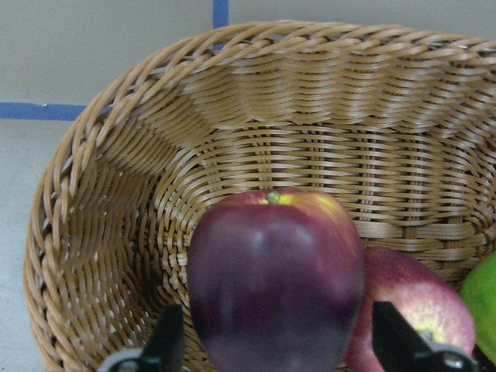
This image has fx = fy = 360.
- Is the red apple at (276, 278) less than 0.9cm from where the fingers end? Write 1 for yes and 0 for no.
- 0
